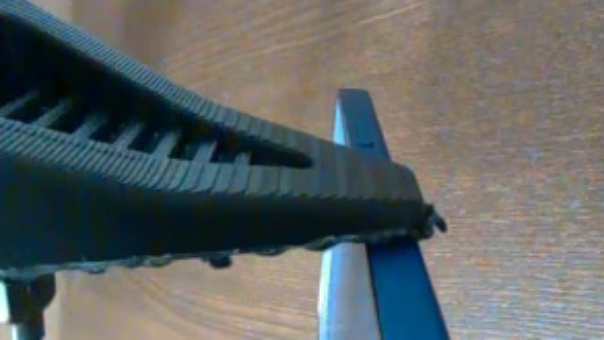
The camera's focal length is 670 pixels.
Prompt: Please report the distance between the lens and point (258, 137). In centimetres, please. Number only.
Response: 9.6

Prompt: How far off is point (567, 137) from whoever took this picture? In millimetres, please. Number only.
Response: 208

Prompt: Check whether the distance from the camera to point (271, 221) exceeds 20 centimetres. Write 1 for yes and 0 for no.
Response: 0

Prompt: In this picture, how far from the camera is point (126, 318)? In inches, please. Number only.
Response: 24.9

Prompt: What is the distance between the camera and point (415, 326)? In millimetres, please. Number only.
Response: 82

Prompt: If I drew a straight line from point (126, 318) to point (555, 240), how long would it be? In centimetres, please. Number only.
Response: 49.7

